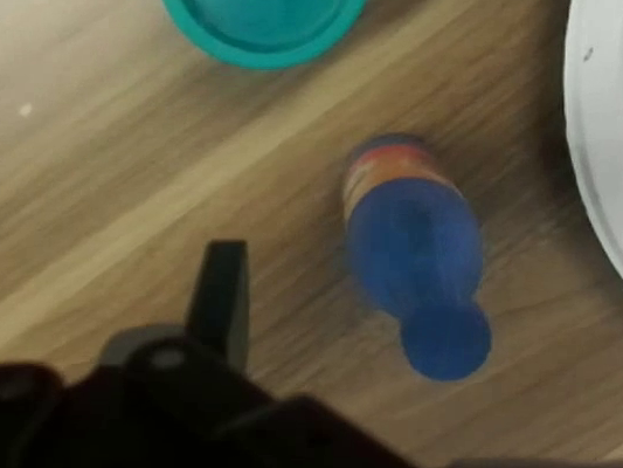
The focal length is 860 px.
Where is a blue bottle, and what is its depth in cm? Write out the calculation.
Position in the image: (410, 220)
Edges: (364, 292), (475, 221)
Apparent size = √((475 - 364)² + (292 - 221)²) = 132 px
Real size ≈ 3.1 cm
Depth = focal length · real size / apparent size = 860 · 3.1 / 132 = 20.2 cm
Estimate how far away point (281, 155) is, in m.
0.267
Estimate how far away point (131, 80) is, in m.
0.261
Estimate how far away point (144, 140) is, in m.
0.266
